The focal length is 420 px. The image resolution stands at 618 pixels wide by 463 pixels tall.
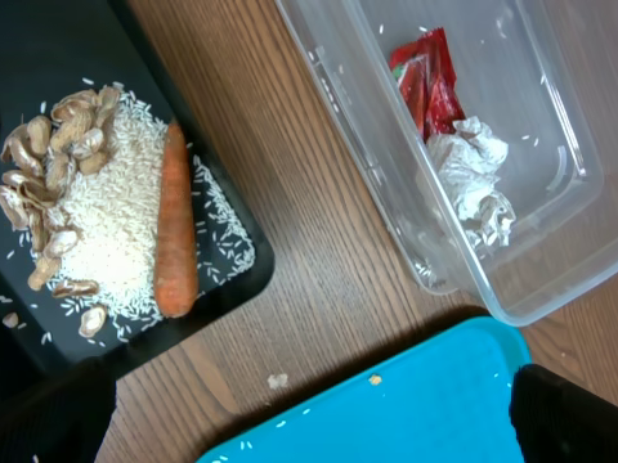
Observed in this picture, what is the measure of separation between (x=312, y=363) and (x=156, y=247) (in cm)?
14.7

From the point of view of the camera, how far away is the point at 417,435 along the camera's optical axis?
351mm

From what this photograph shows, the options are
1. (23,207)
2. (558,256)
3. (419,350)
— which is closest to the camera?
(23,207)

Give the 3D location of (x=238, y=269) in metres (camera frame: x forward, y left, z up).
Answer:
(0.304, 0.051, -0.027)

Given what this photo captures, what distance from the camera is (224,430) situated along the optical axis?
1.041 feet

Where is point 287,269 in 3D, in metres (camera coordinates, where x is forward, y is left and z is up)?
(0.313, 0.016, -0.028)

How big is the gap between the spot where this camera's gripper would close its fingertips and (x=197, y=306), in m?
0.22

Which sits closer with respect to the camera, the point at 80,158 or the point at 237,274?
the point at 80,158

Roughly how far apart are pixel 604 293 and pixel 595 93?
0.611 feet

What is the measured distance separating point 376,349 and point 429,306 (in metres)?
0.06

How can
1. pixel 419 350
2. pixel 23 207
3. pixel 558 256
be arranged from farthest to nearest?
pixel 419 350
pixel 558 256
pixel 23 207

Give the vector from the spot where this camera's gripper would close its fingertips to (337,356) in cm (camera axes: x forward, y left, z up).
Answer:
(23.5, -2.2, -6.5)

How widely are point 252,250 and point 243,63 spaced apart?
0.428 ft

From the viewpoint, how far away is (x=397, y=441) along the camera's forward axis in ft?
1.14

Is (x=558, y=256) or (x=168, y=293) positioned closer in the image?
(x=168, y=293)

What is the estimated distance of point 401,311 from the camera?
33.7 cm

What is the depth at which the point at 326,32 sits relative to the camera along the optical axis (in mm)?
289

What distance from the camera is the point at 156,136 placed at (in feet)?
0.90

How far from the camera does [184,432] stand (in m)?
0.31

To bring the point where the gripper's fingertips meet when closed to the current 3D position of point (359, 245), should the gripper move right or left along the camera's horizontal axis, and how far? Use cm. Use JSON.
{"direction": "right", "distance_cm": 3.9}

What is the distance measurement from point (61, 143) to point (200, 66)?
0.10 meters

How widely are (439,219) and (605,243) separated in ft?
0.40

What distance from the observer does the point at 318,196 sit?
1.022ft

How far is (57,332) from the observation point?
0.926ft

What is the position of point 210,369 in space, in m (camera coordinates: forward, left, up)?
(0.310, 0.073, -0.102)

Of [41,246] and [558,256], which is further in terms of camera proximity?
[558,256]

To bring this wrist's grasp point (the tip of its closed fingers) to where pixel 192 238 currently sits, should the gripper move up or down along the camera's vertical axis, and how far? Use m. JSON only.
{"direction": "up", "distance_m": 0.029}
